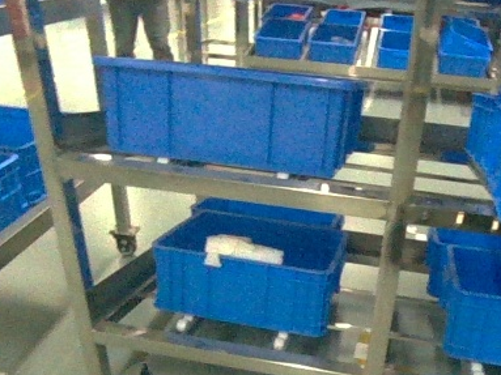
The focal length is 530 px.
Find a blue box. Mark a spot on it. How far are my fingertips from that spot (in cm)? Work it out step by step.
Where the fingertips would meet: pixel (372, 371), depth ≈ 10.0 cm
Blue box: pixel (212, 114), depth ≈ 95.8 cm
Forward = object depth - fingertip depth = 95.8 - 10.0 = 85.8 cm
Right of the fingertips ≈ -21.5 cm
Down from the fingertips ≈ -27.3 cm
Distance = √(forward² + right² + down²) = √(85.8² + (-21.5)² + (-27.3)²) = 92.6 cm
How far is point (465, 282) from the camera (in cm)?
144.4
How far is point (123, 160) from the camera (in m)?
1.00
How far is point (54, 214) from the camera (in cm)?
104.6
